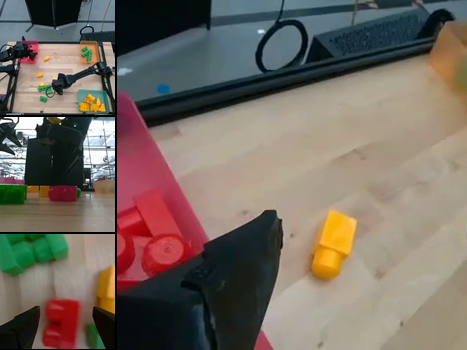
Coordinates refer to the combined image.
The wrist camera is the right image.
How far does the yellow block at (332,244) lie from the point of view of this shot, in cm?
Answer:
around 29.1cm
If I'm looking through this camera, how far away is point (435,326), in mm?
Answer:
around 303mm
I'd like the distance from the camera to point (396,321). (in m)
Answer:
around 0.297m
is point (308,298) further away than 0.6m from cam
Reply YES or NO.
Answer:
NO
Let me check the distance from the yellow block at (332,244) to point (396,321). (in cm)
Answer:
around 10.4cm
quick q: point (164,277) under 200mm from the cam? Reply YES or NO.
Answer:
YES
